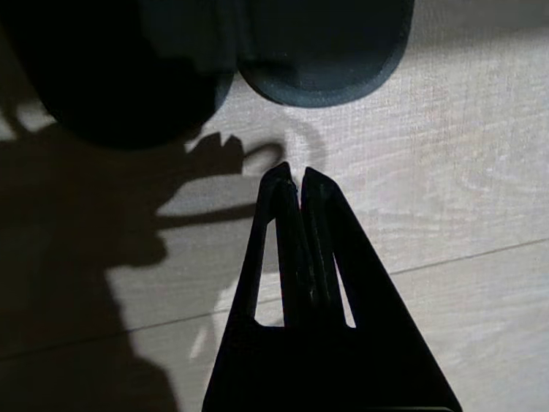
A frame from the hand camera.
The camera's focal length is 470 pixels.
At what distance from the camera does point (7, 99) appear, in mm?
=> 183
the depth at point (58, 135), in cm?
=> 19.4
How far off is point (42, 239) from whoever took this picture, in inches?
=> 8.3
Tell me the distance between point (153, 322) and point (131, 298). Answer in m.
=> 0.019
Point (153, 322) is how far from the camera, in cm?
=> 24.4
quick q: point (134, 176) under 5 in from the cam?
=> no
